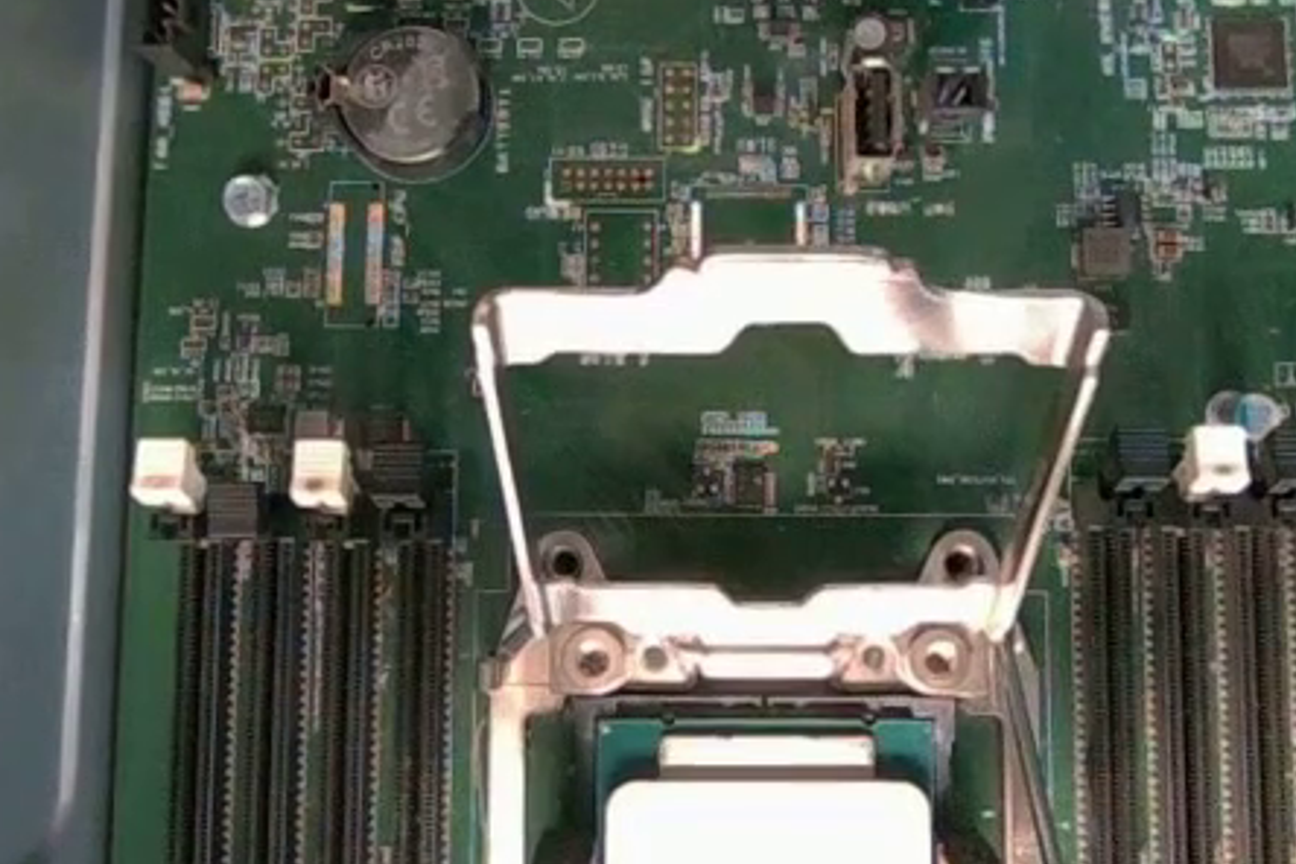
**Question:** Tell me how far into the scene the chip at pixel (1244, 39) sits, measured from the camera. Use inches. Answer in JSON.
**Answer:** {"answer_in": 6.7}

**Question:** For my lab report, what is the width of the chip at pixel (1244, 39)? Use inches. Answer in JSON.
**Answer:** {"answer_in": 0.4}

